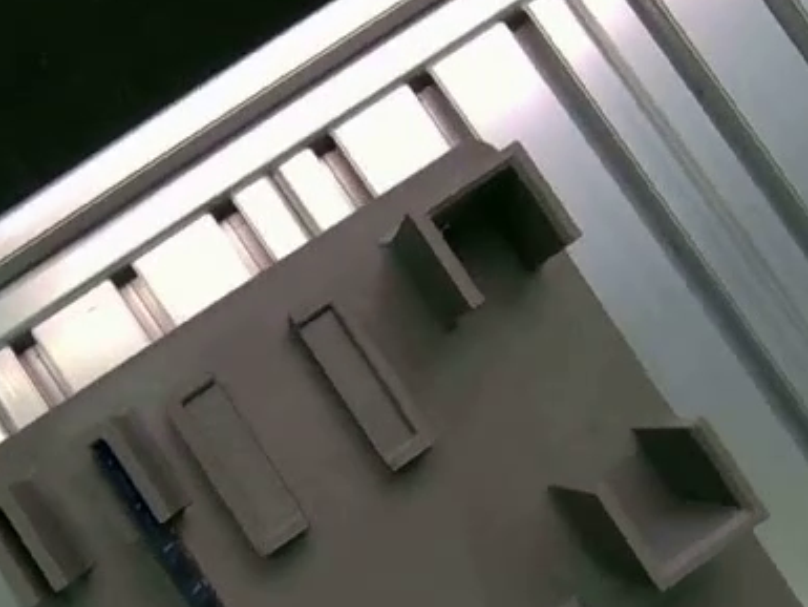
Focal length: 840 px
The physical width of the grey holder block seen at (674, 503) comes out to 4.5 cm.
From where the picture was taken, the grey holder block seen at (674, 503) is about 25.9 cm away.
